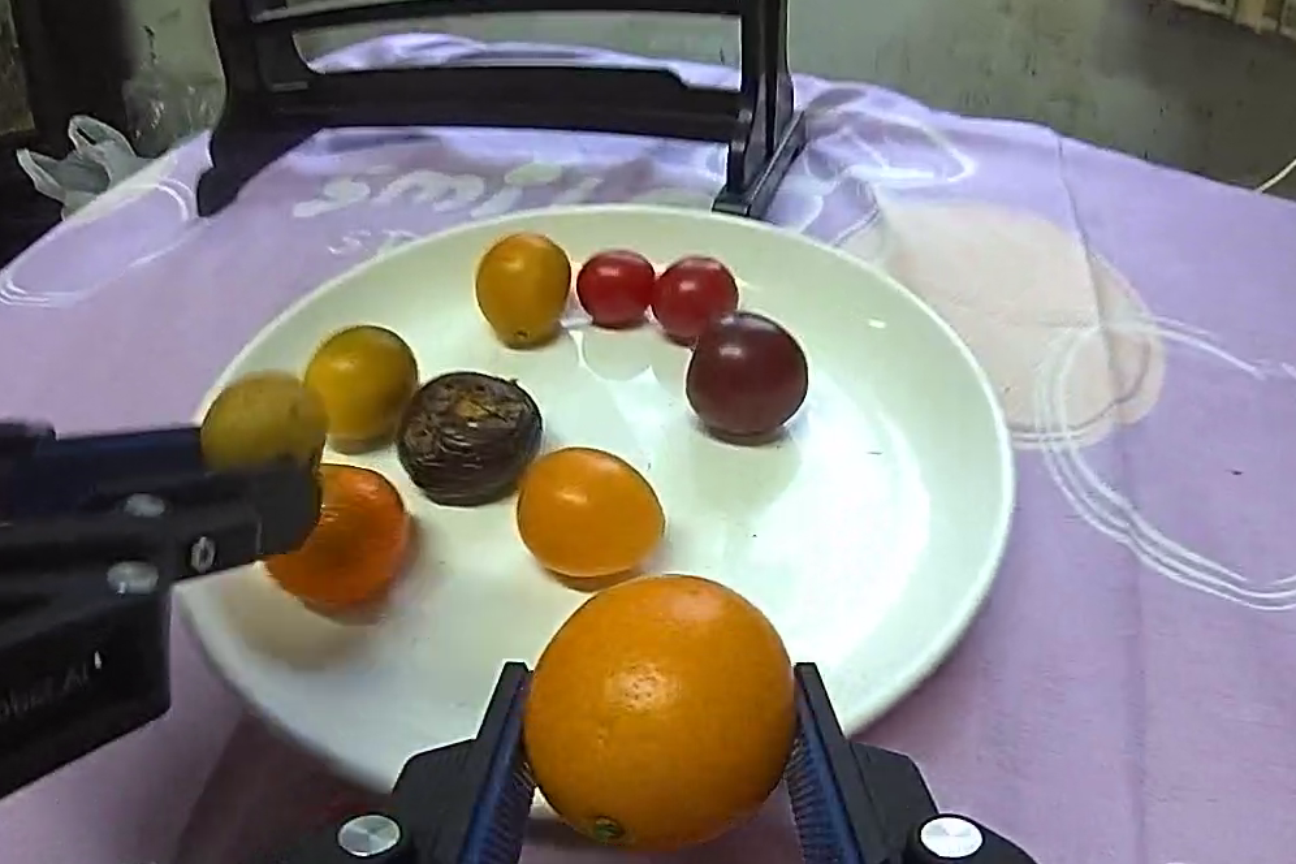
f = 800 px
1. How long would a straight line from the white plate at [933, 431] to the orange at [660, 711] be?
17.8 cm.
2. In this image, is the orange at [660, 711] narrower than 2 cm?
No.
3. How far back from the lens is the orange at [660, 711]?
9.7 cm.
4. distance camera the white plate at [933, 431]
24.6 cm.
